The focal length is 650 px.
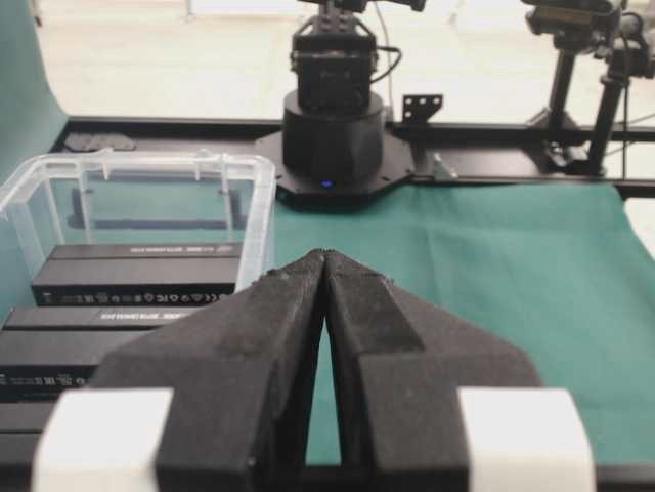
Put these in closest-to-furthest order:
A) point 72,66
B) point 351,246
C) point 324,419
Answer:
point 324,419, point 351,246, point 72,66

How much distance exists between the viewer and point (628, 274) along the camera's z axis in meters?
0.656

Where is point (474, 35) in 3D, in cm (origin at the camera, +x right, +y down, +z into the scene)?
(82.6, -107.8, 341.9)

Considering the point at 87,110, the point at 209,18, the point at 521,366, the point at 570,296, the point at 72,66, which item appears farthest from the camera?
the point at 209,18

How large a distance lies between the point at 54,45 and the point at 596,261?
3075mm

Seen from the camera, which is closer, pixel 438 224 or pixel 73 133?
pixel 438 224

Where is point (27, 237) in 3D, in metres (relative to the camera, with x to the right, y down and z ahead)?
(-0.207, -0.002, 0.463)

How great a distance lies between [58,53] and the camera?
304.6 centimetres

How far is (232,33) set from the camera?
11.204ft

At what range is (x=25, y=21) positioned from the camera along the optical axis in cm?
79.9

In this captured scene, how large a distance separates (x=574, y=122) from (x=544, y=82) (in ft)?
6.743

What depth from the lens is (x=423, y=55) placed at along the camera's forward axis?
3.092 meters

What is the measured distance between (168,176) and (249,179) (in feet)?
0.210

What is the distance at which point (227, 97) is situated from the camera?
2.627m

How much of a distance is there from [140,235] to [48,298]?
109 mm

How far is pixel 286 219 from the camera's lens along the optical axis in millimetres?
727

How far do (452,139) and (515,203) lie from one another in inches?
7.41

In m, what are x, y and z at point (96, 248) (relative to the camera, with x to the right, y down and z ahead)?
(-0.169, 0.006, 0.499)

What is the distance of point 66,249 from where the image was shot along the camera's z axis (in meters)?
0.490

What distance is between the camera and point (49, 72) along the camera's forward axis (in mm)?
2811

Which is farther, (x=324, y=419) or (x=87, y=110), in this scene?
(x=87, y=110)

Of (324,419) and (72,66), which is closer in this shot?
(324,419)

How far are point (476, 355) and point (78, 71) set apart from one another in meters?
3.057
